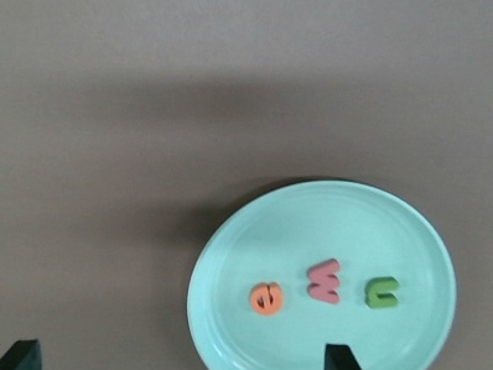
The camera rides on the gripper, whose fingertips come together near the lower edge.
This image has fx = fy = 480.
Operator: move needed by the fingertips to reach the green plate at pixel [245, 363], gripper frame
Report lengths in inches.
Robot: Estimate: 1.4 inches to the right, 4.5 inches down and 8.2 inches forward.
